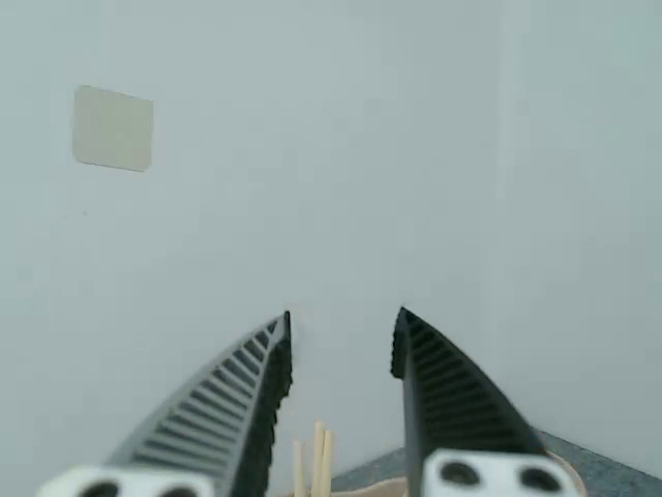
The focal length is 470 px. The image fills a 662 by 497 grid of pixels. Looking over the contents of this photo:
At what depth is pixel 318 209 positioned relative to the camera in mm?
495

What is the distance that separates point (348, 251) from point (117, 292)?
0.25 metres

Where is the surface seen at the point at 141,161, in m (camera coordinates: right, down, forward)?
(-0.151, -0.071, 0.377)

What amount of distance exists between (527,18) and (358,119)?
11.63 inches

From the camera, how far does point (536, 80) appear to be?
0.61 meters

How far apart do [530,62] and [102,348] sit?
60.4 centimetres

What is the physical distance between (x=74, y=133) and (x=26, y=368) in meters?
0.18

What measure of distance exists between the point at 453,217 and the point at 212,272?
35.9 centimetres

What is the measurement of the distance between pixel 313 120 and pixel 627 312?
1.399 feet

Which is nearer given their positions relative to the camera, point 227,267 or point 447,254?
point 227,267

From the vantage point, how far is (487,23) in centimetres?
65.4

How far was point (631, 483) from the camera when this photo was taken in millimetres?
537

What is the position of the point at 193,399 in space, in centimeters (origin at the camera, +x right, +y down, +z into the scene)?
(-2.7, 3.0, 9.3)

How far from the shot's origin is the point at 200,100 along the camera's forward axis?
0.40 metres

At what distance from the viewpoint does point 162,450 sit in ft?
0.27

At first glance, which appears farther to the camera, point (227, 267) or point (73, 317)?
point (227, 267)

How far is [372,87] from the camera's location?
1.733 feet

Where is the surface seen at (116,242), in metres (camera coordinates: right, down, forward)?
(-0.169, -0.006, 0.373)

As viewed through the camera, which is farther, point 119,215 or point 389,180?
point 389,180

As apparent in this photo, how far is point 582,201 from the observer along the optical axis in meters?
0.58

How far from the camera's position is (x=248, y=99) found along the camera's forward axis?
43.2 centimetres

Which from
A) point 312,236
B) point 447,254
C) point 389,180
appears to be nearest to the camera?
point 312,236

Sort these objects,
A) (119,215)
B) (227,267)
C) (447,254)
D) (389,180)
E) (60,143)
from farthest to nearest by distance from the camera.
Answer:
(447,254) → (389,180) → (227,267) → (119,215) → (60,143)
